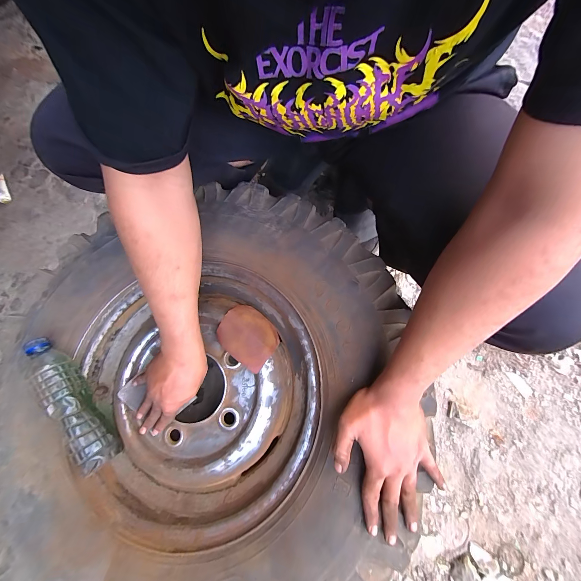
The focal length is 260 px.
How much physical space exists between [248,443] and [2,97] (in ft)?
4.19

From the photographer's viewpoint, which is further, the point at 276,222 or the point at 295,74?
the point at 276,222

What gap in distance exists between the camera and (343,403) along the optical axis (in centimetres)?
38.5

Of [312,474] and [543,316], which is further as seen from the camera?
[312,474]

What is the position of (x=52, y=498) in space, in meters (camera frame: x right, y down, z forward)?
(-0.360, 0.314, 0.399)

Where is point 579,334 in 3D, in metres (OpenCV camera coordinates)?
(0.304, 0.047, 0.279)

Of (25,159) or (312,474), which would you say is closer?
(312,474)

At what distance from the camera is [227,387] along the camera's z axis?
17.71 inches

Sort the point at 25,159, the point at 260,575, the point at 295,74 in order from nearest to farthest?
the point at 295,74 < the point at 260,575 < the point at 25,159

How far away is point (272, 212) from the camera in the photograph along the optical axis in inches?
18.55

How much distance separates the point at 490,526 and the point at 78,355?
0.91 m

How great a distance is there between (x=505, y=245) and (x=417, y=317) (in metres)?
0.11

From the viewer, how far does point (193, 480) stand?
0.42 m

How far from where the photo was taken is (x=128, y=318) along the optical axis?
0.52 metres

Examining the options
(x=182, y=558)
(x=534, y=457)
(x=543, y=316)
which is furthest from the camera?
(x=534, y=457)

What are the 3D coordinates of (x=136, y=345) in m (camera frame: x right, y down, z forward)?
(-0.276, 0.098, 0.476)

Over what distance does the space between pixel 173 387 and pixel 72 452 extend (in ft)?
0.59

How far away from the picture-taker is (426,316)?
27.8cm

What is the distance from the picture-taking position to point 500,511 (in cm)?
57.4

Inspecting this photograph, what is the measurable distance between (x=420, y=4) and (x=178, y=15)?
0.536ft

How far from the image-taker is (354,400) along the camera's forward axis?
344mm

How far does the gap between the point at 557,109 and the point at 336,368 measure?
34.3cm

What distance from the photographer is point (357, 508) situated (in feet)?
1.11
